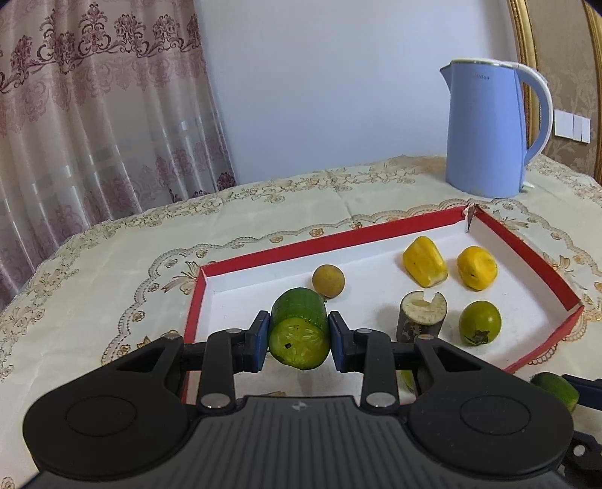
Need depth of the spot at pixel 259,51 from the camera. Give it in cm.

Somewhere near 93.2 cm.

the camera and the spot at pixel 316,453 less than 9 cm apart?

yep

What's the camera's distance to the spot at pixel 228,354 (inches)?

Its depth is about 3.2 in.

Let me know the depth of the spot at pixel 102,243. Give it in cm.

It's roughly 46.6 cm from the lens.

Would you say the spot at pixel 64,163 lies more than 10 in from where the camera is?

yep

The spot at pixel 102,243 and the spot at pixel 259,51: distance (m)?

It's about 0.949 m.

